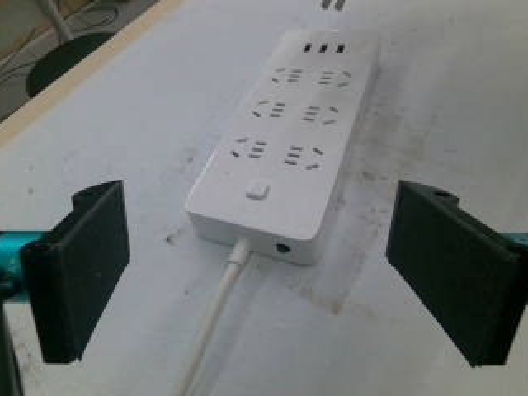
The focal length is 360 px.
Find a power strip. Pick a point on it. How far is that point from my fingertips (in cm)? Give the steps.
Where the fingertips would meet: at (256, 221), depth ~ 11.4 cm
Power strip: at (266, 190), depth ~ 22.0 cm
Forward = object depth - fingertip depth = 22.0 - 11.4 = 10.6 cm
Right of the fingertips ~ 1.5 cm
Down from the fingertips ~ -1.2 cm
Total distance = sqrt(forward**2 + right**2 + down**2) = sqrt(10.6**2 + 1.5**2 + (-1.2)**2) = 10.8 cm
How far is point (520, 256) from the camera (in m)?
0.07
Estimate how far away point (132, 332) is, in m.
0.22
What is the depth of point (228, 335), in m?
0.20
